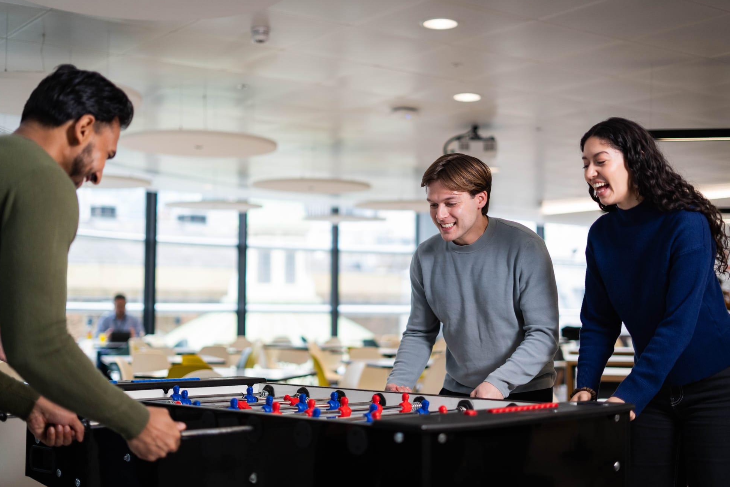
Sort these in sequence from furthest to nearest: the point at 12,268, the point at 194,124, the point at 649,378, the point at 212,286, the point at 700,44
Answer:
1. the point at 212,286
2. the point at 194,124
3. the point at 700,44
4. the point at 649,378
5. the point at 12,268

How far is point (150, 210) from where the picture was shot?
14.1 m

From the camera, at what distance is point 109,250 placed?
44.3 feet

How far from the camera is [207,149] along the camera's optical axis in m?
7.20

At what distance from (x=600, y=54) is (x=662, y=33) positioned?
61 centimetres

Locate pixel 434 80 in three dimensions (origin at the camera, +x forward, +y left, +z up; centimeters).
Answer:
(700, -62, 147)

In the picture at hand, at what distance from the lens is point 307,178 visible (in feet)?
34.1

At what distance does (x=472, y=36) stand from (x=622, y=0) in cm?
113

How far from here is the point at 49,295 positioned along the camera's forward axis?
65.3 inches

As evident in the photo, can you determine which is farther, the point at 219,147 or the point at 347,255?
the point at 347,255

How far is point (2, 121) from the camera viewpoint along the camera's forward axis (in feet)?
28.7

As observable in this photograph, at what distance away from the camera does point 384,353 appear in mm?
9993

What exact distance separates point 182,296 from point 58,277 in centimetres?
1320

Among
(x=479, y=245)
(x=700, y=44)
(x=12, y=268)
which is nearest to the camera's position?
(x=12, y=268)

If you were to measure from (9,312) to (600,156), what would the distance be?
1770 mm

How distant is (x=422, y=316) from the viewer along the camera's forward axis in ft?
10.4

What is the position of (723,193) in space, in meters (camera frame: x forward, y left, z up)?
(12.40, -5.73, 0.79)

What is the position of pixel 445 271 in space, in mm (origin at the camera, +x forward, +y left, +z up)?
(2994, -309, -108)

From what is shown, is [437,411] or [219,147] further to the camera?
[219,147]

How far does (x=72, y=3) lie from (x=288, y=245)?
1204cm

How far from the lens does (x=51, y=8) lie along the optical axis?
199 inches

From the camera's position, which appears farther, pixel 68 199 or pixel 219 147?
pixel 219 147

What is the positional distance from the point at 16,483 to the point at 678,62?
5659 mm
